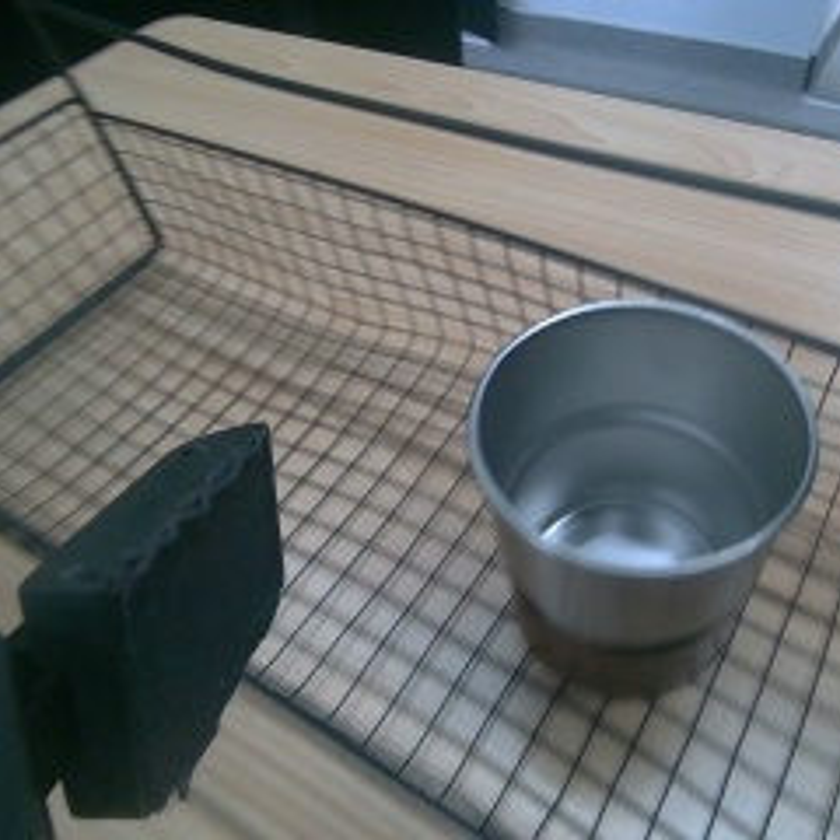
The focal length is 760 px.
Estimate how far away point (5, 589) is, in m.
0.257
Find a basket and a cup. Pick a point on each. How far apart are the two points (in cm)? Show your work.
Basket: pixel (92, 316), depth ≈ 34.3 cm
Cup: pixel (645, 477), depth ≈ 24.4 cm
Offset across the image ≈ 24.2 cm
Depth offset = 34.3 - 24.4 = 9.9 cm
Total distance = sqrt(offset across the image^2 + depth offset^2) = sqrt(24.2^2 + 9.9^2) = 26.1 cm
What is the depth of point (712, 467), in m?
0.225
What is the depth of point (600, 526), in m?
0.250
